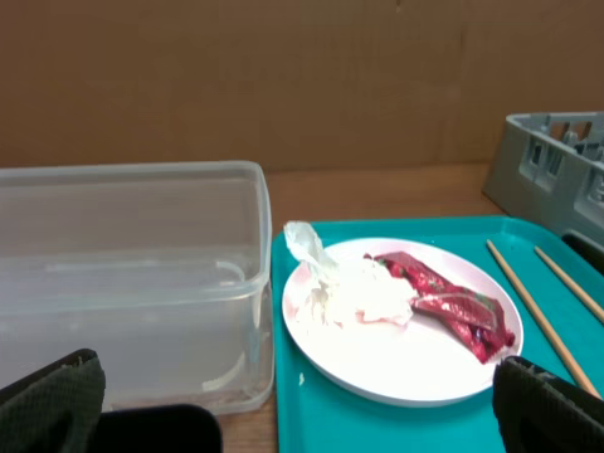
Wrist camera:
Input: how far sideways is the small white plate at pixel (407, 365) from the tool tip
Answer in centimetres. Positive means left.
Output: -7.7
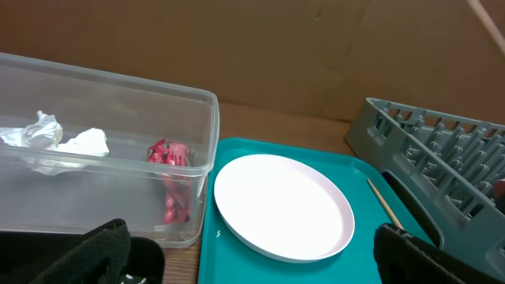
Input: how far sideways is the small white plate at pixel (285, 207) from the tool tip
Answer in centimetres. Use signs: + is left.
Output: -4.3
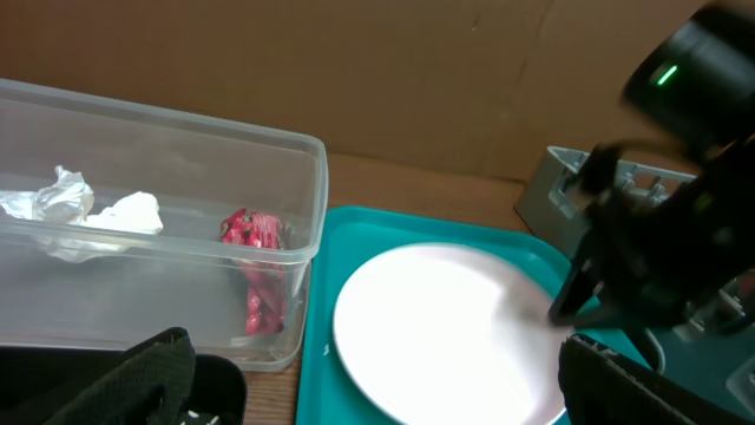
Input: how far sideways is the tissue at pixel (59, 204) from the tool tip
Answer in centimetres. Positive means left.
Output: 21.4
